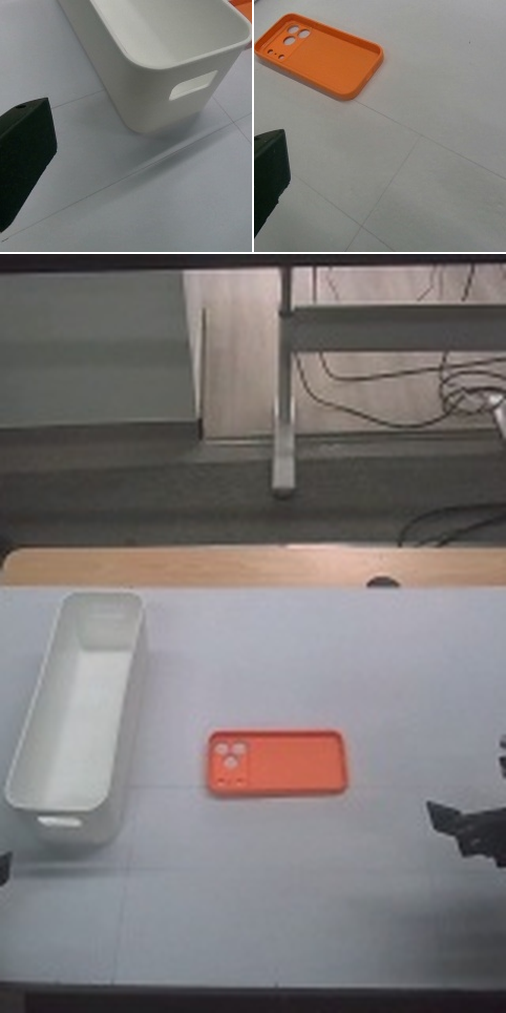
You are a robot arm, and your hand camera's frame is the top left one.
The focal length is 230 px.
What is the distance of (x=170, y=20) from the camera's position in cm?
24.1

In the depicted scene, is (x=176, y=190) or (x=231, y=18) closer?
(x=231, y=18)

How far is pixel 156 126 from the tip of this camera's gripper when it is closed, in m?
0.10

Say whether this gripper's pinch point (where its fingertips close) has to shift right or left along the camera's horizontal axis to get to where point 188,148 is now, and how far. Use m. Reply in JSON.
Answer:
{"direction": "right", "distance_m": 0.042}

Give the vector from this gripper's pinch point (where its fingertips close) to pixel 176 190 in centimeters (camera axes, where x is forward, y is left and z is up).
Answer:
(8.1, -2.7, -5.9)

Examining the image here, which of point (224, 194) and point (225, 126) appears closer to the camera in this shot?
point (224, 194)

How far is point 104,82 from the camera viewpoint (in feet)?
0.75

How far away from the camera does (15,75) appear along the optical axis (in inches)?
9.65

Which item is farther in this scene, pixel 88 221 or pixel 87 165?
pixel 87 165

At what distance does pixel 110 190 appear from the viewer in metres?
0.19

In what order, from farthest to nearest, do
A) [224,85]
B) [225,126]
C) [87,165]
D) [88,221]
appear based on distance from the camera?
[224,85]
[225,126]
[87,165]
[88,221]

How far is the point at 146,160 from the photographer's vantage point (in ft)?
0.66

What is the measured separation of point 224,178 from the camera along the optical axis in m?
0.19

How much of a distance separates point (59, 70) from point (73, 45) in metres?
0.04

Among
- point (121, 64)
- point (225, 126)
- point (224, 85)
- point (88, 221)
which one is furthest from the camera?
point (224, 85)

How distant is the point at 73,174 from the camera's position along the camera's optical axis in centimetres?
19.4

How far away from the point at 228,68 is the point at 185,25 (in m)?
0.08

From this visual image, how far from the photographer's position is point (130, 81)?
148 mm

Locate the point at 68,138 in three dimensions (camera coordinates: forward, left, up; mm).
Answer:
(211, 51, -11)

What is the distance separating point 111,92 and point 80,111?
37 mm

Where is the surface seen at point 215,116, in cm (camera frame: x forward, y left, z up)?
(22.5, -9.2, 1.0)

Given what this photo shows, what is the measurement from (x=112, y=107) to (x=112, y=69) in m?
0.06

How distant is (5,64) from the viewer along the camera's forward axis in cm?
25.2

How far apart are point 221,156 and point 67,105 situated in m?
0.15

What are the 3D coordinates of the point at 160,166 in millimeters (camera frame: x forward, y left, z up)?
(198, -30, -35)

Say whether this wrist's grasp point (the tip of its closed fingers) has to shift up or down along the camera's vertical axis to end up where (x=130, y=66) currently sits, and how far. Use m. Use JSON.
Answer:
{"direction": "up", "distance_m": 0.030}

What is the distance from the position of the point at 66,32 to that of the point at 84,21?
0.09 m
